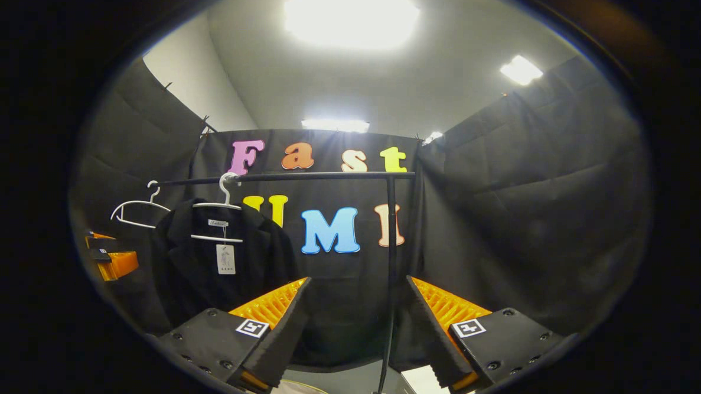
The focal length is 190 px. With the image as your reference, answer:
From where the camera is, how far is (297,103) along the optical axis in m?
2.340

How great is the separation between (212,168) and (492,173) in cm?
171.5

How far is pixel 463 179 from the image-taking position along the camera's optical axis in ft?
2.736

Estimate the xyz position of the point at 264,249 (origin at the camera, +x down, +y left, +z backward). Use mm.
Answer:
(155, 227, -445)

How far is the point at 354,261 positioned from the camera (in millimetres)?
1009

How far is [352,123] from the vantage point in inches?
107.65

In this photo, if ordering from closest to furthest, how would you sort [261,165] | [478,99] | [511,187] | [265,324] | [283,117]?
[265,324], [511,187], [261,165], [478,99], [283,117]

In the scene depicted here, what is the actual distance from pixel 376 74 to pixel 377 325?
8.873ft

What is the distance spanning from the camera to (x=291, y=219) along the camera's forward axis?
42.14 inches

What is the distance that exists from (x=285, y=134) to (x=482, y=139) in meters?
1.295

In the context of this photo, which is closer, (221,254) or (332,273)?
(221,254)

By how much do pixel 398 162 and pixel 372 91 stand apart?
5.068ft

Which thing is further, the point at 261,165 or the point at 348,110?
the point at 348,110

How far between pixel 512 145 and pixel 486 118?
26.1cm

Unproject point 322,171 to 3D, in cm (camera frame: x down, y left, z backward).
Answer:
(-19.2, 18.5, -121.3)

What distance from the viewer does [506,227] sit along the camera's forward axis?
21.73 inches

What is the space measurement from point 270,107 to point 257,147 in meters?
1.671

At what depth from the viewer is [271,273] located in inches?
17.82

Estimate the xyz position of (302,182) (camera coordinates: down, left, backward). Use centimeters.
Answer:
(-10.6, 30.6, -116.5)

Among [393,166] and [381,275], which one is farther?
[393,166]

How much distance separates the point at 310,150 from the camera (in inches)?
50.09

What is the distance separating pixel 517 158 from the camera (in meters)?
0.531

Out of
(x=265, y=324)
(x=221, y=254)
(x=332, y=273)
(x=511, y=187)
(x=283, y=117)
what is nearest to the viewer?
(x=265, y=324)
